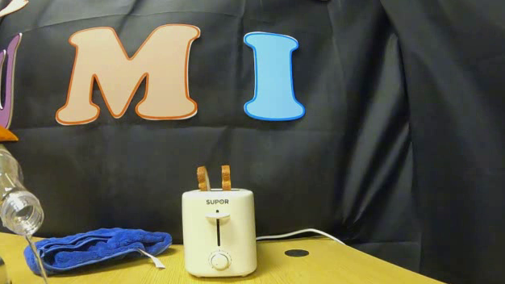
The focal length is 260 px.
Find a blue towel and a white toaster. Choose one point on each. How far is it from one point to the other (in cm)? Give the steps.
Blue towel: at (82, 249), depth ≈ 44.5 cm
White toaster: at (219, 219), depth ≈ 43.2 cm
Gap across the image ≈ 32.1 cm
Depth gap = 44.5 - 43.2 = 1.3 cm
Total distance = √(gap across the image² + depth gap²) = √(32.1² + 1.3²) = 32.1 cm
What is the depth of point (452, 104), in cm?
53.5
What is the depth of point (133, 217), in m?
0.634
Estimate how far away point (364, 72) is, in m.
0.693
